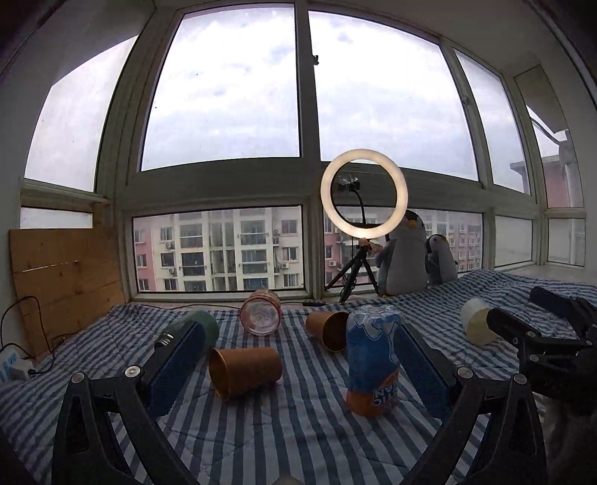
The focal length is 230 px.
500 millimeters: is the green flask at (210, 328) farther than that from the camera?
No

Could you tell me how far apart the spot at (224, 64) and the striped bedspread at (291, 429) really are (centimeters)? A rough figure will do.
~110 centimeters

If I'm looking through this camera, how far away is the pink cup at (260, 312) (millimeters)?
~462 millimeters

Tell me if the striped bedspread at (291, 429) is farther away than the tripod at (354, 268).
No

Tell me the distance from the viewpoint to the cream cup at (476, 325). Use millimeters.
~315 millimeters

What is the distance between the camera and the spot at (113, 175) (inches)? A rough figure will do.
~24 inches

